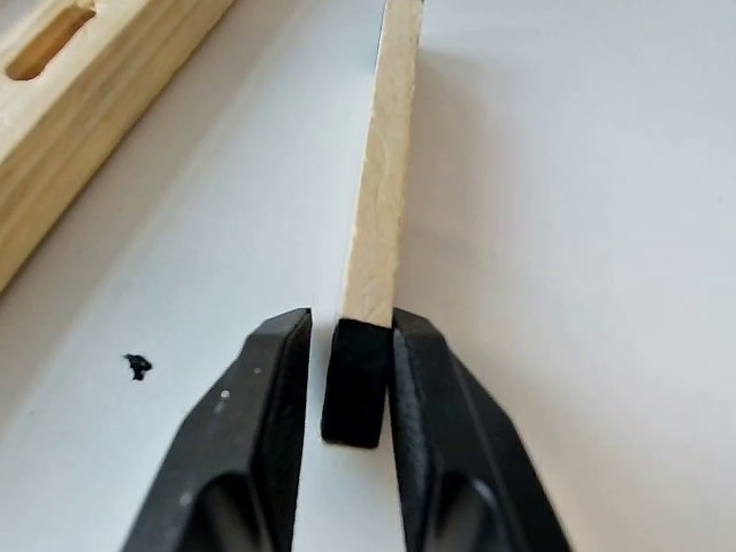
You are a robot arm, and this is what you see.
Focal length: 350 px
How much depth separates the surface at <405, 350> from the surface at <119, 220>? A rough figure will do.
The surface at <119, 220> is farther by 31 mm.

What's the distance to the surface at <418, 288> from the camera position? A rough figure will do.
Roughly 98 mm.

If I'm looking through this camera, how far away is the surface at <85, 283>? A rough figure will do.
97 mm from the camera.

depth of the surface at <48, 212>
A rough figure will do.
Somewhere near 95 mm.

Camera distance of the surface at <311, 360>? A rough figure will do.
91 mm or so.

